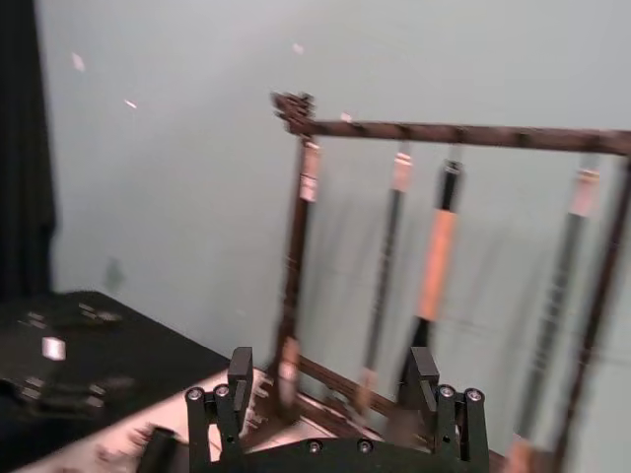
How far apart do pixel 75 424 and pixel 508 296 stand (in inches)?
19.40

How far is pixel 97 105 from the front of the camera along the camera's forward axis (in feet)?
2.83

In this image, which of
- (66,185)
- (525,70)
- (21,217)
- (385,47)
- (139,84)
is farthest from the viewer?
(66,185)

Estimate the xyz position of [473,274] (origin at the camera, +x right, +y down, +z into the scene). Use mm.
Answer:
(167, 39, 403)

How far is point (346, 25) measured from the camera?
0.47 m

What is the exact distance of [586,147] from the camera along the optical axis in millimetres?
251

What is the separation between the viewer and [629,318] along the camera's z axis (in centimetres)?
32.6

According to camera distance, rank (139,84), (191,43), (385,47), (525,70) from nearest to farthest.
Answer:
1. (525,70)
2. (385,47)
3. (191,43)
4. (139,84)

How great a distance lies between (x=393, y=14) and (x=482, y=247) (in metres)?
0.28

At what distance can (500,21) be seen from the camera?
373 mm

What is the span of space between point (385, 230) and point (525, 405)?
0.23m

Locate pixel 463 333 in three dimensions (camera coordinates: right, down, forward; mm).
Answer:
(161, 104, 413)

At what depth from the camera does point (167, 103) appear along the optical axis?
70.0 cm

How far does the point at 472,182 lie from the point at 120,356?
1.826 ft

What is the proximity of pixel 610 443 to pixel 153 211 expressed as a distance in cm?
74.8

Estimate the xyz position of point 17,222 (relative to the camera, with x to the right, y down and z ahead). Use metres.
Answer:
(-0.621, -0.030, 0.807)

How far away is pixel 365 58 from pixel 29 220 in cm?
79.2

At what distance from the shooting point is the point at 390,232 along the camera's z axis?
0.46m

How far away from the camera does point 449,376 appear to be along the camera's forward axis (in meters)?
0.42

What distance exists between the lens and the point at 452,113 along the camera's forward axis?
40.5 centimetres

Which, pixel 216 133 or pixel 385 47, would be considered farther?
pixel 216 133

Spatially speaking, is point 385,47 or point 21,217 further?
point 21,217

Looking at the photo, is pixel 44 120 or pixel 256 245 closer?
pixel 256 245
